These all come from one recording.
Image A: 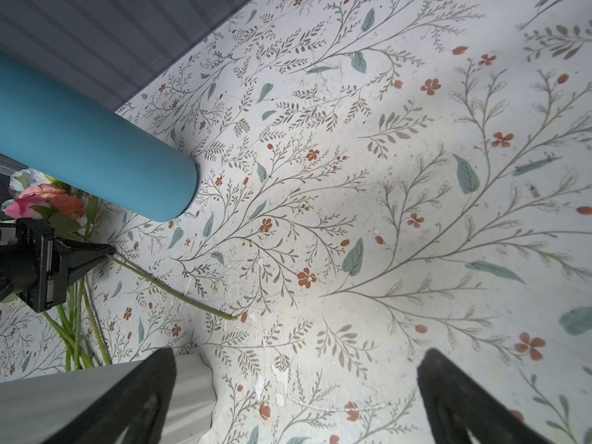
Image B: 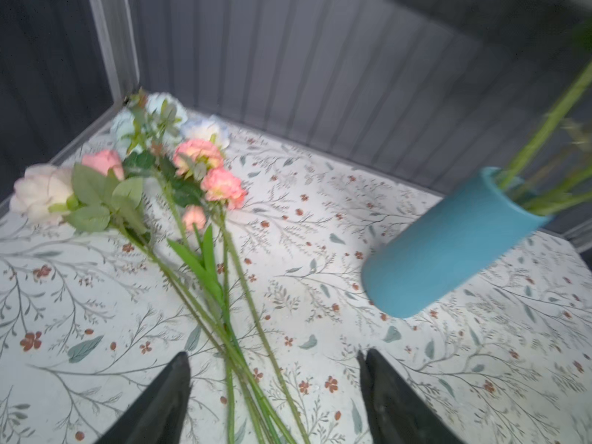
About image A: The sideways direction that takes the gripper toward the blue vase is left.
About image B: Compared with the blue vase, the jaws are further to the left in the image.
